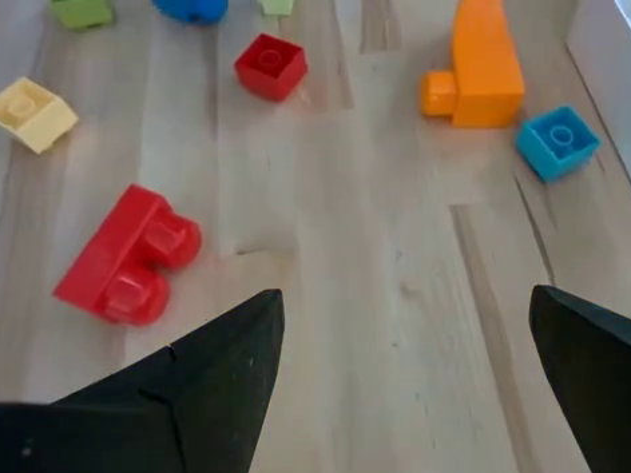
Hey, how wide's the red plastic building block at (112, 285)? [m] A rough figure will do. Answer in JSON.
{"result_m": 0.04}
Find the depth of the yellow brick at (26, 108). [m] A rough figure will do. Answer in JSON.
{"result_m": 0.25}
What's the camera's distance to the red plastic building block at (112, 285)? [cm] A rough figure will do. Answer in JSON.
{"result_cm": 20}
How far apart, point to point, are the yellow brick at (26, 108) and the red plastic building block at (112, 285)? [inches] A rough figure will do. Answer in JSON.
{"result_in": 5}
